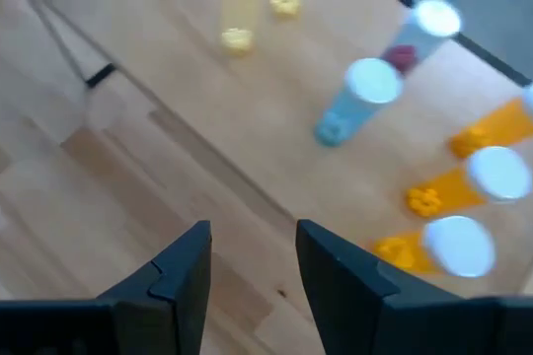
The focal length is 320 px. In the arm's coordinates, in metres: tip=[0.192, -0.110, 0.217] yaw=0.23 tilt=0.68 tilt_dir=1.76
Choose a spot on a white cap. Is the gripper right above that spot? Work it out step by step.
White cap: pixel (457, 240)
Spot straight below the gripper: (230, 267)
Gap right in the picture ≈ 0.092 m
Gap up in the picture ≈ 0.002 m
Picture right, in the arm's axes = (cos(yaw), sin(yaw)) = (cos(0.23), sin(0.23)) = (0.974, 0.228)
Picture up, in the arm's axes = (-sin(yaw), cos(yaw)) = (-0.228, 0.974)
Move = gap right × picture right + gap up × picture up = 0.092 × (0.974, 0.228) + 0.002 × (-0.228, 0.974) = (0.089, 0.023) m
Target = tip + move = (0.192, -0.110) + (0.089, 0.023) = (0.281, -0.087) m
Distance to move = √(0.089² + 0.023²) = 0.092 m
Lined up (within 0.02 m)? 0.092 ≥ 0.02, so no
